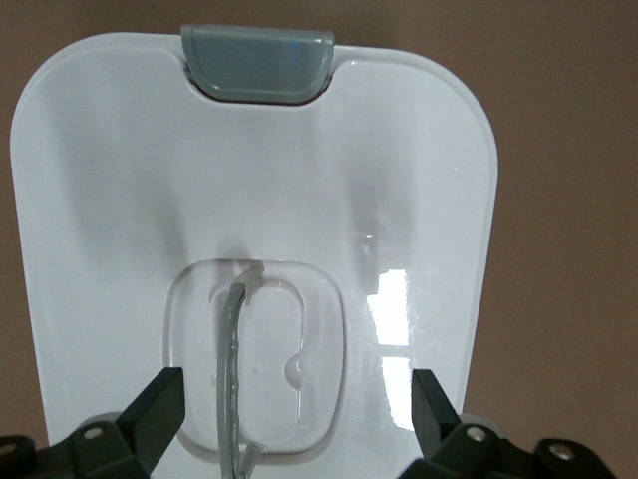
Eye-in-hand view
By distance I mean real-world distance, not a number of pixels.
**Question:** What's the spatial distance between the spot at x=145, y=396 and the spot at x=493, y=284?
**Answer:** 31.9 cm

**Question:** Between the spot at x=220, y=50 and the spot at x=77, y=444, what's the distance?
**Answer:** approx 14.8 cm

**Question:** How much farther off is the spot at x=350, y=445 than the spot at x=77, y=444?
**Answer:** By about 12.4 cm.

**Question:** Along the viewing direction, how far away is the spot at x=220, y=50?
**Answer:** 16.0 cm, roughly.

